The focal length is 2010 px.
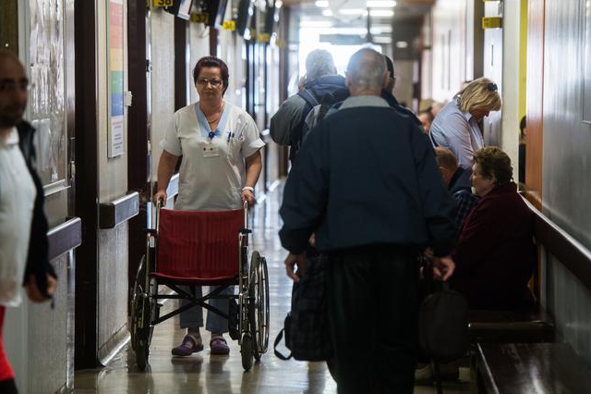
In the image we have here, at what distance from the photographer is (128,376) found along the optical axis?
10.0 m

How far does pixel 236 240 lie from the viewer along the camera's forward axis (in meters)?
9.97

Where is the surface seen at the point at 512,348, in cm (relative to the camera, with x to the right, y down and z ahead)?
(86, 60, 798)

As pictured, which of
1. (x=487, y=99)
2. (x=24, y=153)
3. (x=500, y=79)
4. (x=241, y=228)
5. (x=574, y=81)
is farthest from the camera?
(x=500, y=79)

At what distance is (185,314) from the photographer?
35.7 feet

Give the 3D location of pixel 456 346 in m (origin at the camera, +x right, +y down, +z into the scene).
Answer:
(0.58, 0.53, 7.17)

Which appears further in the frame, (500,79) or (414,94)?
(414,94)

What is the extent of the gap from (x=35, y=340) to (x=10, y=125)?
10.5ft

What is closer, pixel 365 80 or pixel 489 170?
pixel 365 80

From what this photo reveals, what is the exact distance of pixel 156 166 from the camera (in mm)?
14066

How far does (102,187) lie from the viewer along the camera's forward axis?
412 inches

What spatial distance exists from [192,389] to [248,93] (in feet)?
52.4

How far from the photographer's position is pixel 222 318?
10.8 metres

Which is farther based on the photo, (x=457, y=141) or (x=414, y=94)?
(x=414, y=94)

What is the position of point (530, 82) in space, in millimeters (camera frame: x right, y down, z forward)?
(1338, -649, 11423)

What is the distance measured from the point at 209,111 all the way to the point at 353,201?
376 centimetres

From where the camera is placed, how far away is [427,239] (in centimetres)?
703

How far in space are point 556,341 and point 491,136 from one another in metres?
7.68

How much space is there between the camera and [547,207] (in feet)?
32.5

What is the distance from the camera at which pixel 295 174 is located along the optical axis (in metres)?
7.13

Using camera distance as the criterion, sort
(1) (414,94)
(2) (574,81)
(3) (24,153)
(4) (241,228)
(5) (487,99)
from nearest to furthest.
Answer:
(3) (24,153), (2) (574,81), (4) (241,228), (5) (487,99), (1) (414,94)

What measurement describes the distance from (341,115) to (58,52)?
212cm

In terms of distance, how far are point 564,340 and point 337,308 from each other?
2.05 meters
